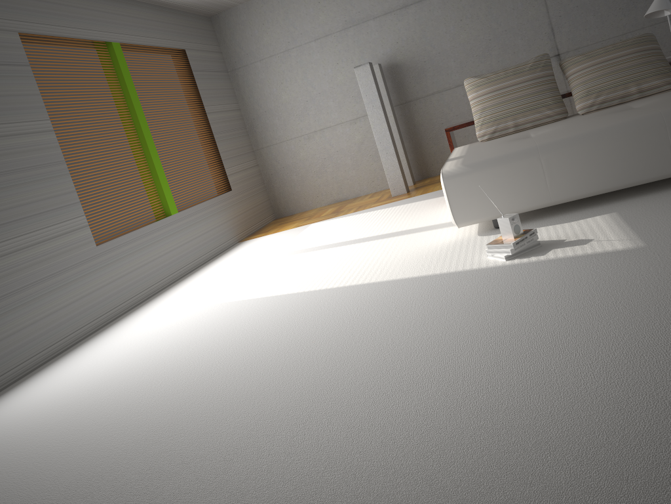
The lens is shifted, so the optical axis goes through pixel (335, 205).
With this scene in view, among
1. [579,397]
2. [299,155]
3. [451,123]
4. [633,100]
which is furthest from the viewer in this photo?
[299,155]

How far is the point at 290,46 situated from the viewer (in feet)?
27.2

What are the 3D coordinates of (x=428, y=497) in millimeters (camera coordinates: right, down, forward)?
(252, 786, 1564)

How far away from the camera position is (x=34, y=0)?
17.0 ft

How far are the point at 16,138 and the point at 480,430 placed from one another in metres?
4.30

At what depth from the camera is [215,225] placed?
7.15 m

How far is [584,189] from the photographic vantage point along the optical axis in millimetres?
3874

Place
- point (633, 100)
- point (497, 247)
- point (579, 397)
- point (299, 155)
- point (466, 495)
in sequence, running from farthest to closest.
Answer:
point (299, 155), point (633, 100), point (497, 247), point (579, 397), point (466, 495)

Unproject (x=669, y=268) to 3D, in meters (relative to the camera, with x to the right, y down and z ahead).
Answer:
(1.48, 0.28, 2.56)

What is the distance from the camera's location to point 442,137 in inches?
314

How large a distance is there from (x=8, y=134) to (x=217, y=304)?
83.4 inches

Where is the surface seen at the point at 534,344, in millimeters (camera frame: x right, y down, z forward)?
(769, 538, 2239)

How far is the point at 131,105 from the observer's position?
6.21 m

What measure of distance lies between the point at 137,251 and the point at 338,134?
3.65 metres

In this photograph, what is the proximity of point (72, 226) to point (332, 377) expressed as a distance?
11.0 feet

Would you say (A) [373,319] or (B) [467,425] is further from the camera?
(A) [373,319]

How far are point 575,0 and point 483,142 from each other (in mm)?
3279

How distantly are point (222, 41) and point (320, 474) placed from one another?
7642 mm

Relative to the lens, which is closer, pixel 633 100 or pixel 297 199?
pixel 633 100

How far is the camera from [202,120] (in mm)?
7991

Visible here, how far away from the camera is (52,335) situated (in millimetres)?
4465

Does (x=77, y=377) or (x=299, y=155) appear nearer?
(x=77, y=377)

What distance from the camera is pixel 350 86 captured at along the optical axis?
8180 mm
